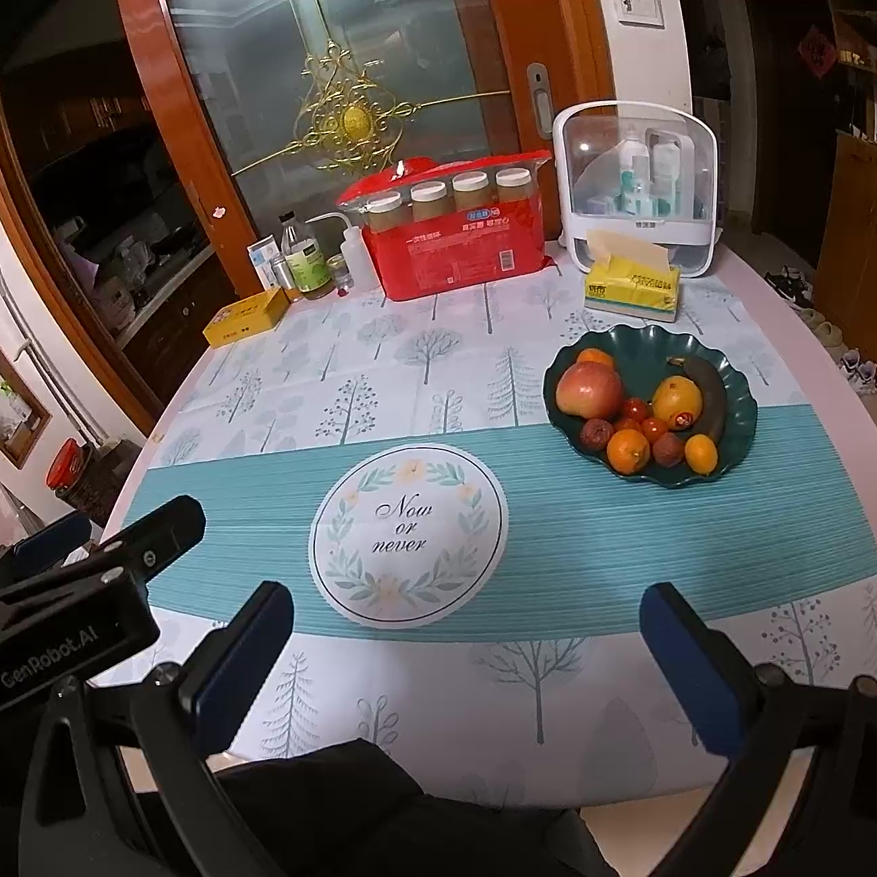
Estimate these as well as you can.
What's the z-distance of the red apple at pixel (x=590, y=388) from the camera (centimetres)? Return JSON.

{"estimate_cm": 37.9}

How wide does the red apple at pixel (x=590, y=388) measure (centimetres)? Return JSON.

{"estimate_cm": 6.5}

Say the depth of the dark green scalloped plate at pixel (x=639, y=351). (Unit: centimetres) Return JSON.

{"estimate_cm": 46.9}

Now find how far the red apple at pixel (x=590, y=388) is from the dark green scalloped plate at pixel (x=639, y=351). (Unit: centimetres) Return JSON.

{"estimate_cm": 14.8}

